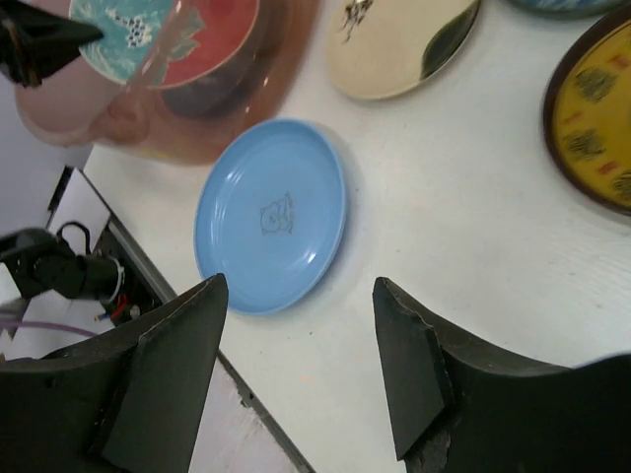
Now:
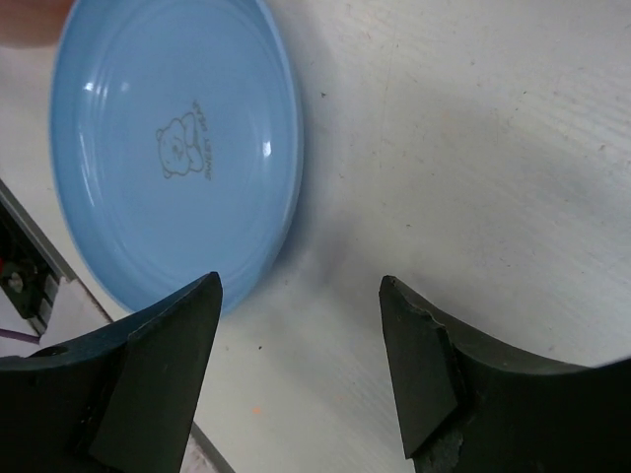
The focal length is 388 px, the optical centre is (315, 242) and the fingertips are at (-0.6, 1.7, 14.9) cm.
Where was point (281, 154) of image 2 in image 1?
[333, 217]
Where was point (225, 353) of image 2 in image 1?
[286, 340]
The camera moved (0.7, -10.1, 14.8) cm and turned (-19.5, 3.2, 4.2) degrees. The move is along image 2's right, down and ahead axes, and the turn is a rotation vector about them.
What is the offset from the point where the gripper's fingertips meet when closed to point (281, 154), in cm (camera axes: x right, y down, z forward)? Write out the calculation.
In image 1: (333, 217)
Lens distortion: small
Corrected for the turn = (333, 217) rotated by (19.5, -3.2, -4.2) degrees = (305, 75)
Parallax in y = 75 - 154 = -79 px
Pixels from centre = 75 - 242 = -167 px
Depth = (focal length * move down - pixels from centre * move ahead) / parallax = (388 * (-10.1) - (-167) * 14.8) / (-79) = (-3918.8 - (-2471.6)) / (-79) = -1447.2 / (-79) = 18.3 cm
Right of the camera = (x - centre x) * depth / focal length = (281 - 315) * 18.3 / 388 = -1.6 cm
Down from the camera = (y - centre y) * depth / focal length = (154 - 242) * 18.3 / 388 = -4.2 cm
From the fingertips = (right, down, depth) - fingertips = (-1.6, -4.2, 18.3) - (-0.6, 1.7, 14.9) = (-1.0, -5.9, 3.4) cm
Would closing now pinch that exact spot? no
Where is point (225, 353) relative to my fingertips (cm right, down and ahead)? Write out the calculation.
In image 1: (286, 340)
Lens distortion: small
Corrected for the turn = (286, 340) rotated by (19.5, -3.2, -4.2) degrees = (267, 209)
Parallax in y = 209 - 353 = -144 px
Pixels from centre = 209 - 242 = -33 px
Depth = (focal length * move down - pixels from centre * move ahead) / parallax = (388 * (-10.1) - (-33) * 14.8) / (-144) = (-3918.8 - (-488.4)) / (-144) = -3430.4 / (-144) = 23.8 cm
Right of the camera = (x - centre x) * depth / focal length = (225 - 315) * 23.8 / 388 = -5.5 cm
Down from the camera = (y - centre y) * depth / focal length = (353 - 242) * 23.8 / 388 = 6.8 cm
From the fingertips = (right, down, depth) - fingertips = (-5.5, 6.8, 23.8) - (-0.6, 1.7, 14.9) = (-4.9, 5.1, 8.9) cm
Would closing now pinch that exact spot? no
